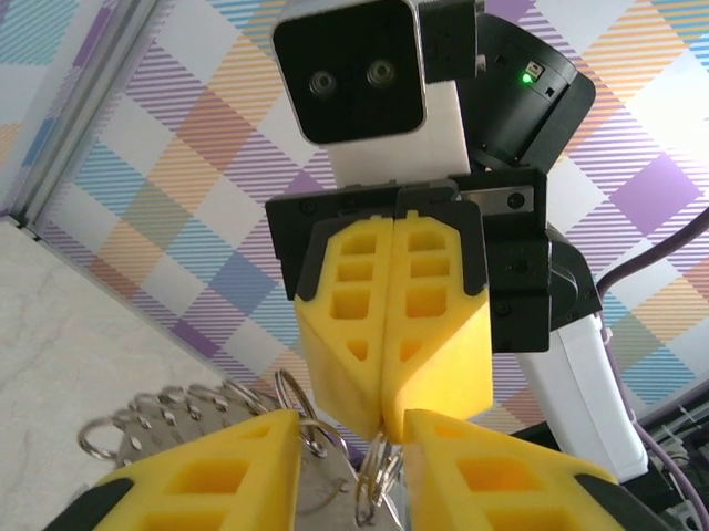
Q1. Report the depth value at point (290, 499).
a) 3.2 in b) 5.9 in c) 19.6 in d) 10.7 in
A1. a

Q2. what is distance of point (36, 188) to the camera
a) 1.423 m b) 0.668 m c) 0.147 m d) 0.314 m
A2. b

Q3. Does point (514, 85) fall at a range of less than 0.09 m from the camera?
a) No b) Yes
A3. a

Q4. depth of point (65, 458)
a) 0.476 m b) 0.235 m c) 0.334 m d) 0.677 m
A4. a

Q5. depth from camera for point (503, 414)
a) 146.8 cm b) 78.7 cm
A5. b

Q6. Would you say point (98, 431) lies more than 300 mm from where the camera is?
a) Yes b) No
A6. a

